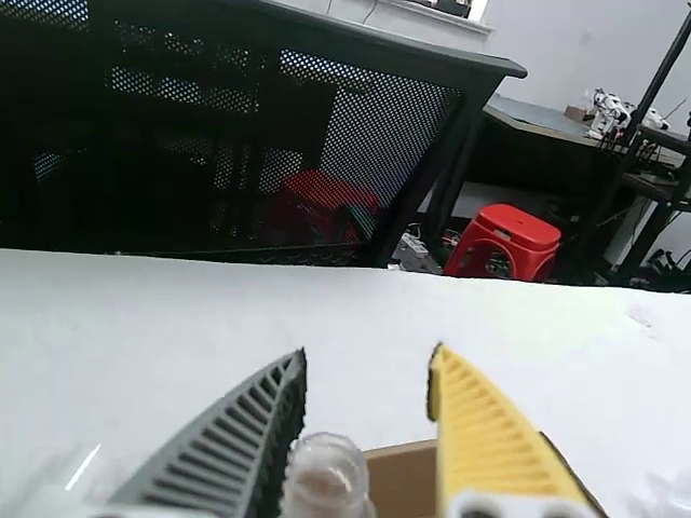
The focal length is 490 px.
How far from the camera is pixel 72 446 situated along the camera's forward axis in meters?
0.23

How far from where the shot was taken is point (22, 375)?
10.32 inches

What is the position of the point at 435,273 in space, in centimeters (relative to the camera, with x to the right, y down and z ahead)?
(43.3, 6.5, 237.6)

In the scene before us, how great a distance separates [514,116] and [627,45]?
98.4 centimetres

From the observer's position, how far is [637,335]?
479 millimetres

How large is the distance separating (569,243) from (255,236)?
7.805ft

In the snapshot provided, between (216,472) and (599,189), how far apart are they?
2.67 metres

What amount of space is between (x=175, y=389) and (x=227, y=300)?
0.311 ft

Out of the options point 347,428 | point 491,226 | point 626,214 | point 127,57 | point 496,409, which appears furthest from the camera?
point 626,214

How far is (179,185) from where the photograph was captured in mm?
503

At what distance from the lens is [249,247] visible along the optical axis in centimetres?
57.2

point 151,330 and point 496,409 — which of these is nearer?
point 496,409

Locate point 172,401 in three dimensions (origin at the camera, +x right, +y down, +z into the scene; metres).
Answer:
(-0.097, 0.079, 0.272)

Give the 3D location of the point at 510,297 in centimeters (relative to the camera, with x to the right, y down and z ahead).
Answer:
(16.0, 3.6, 47.8)

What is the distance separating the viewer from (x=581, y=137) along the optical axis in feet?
6.80

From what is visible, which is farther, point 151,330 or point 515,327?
point 515,327

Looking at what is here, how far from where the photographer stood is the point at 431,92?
0.47 meters

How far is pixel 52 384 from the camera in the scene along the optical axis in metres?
0.26

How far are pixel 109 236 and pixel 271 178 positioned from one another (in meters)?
0.19

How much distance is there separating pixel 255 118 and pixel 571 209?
2.53 metres

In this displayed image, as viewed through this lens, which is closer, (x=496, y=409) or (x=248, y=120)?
(x=496, y=409)

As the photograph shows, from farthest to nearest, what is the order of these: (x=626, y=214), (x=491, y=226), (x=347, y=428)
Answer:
1. (x=626, y=214)
2. (x=491, y=226)
3. (x=347, y=428)

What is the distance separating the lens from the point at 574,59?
249.8 cm
